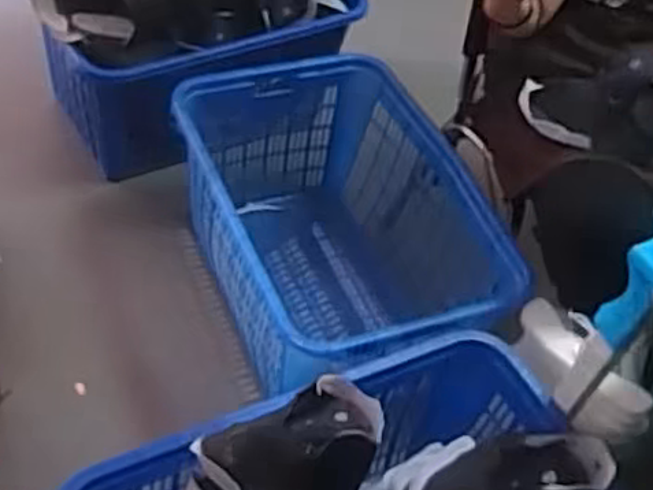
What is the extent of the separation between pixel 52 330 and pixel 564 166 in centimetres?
111.6

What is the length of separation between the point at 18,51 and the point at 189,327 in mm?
1006

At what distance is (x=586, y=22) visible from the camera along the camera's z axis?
174.5cm

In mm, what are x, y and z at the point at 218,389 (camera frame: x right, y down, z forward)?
(-228, 303, 1831)

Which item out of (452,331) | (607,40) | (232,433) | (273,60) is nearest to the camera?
(232,433)

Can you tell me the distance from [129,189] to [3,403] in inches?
25.57

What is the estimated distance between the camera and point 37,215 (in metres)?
2.12

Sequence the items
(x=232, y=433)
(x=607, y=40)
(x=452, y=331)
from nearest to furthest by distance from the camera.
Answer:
(x=232, y=433) → (x=452, y=331) → (x=607, y=40)

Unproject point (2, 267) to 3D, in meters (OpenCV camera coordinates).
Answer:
(-0.748, 0.052, 1.980)

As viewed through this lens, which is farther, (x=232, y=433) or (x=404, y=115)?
(x=404, y=115)

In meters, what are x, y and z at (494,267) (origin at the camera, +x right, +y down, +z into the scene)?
(0.334, 0.047, 1.832)

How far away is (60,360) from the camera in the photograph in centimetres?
186.6

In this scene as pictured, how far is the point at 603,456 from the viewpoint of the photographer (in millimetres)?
1288

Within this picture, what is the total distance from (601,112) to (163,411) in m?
1.01

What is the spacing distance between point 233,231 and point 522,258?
1.855 feet

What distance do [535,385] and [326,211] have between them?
884 millimetres

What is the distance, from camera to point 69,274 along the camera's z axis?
6.653 feet

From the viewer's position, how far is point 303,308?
2.02 m

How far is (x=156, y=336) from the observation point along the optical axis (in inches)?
76.01

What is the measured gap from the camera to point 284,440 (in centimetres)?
127.1

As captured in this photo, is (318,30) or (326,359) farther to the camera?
(318,30)

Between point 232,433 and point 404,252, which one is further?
point 404,252

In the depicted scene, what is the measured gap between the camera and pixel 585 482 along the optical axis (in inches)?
50.17
